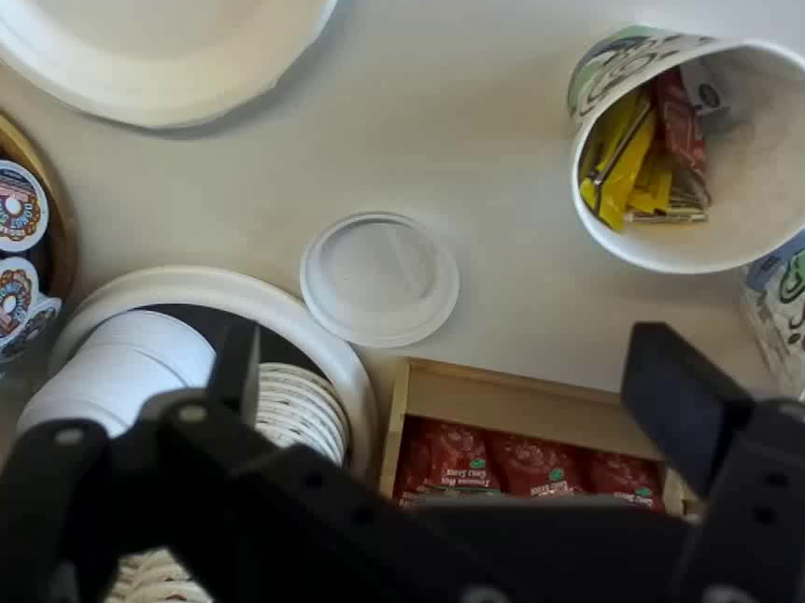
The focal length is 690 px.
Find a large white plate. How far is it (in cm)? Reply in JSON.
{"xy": [154, 22], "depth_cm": 35.8}
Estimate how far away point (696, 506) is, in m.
0.399
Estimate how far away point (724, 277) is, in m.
0.377
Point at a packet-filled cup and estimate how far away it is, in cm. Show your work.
Position in the image: (773, 158)
Opposite edges: (687, 273), (715, 38)
Size in the image = sqrt((715 - 687)^2 + (273 - 38)^2) = 237 px
Physical size ≈ 8.7 cm
Depth = focal length * physical size / size in the image = 690 * 8.7 / 237 = 25.3 cm
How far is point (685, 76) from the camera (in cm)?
29.3
